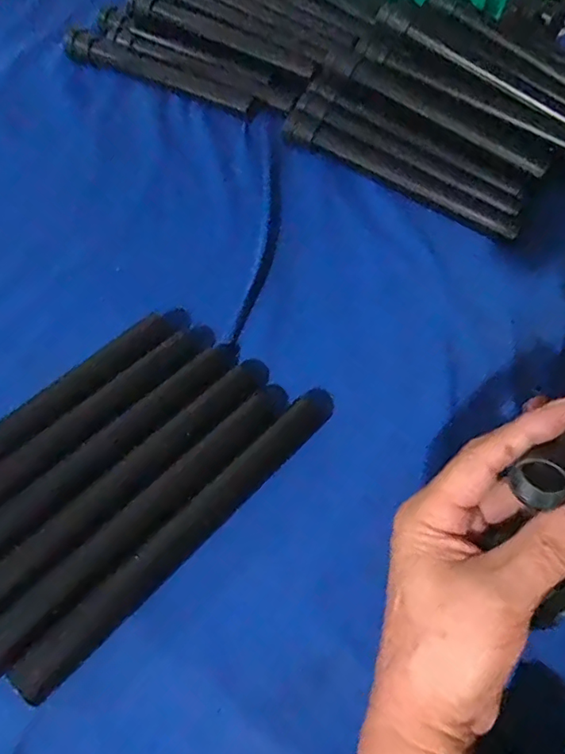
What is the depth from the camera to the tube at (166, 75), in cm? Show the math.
Opposite edges: (66, 39), (248, 101)
Physical span parallel to the image plane ~ 21.5 cm
Span in the image = sqrt((248 - 66)**2 + (101 - 39)**2) = 192 px
Focal length ~ 530 px
Distance = focal length * physical span / span in the image = 530 * 21.5 / 192 = 59.3 cm
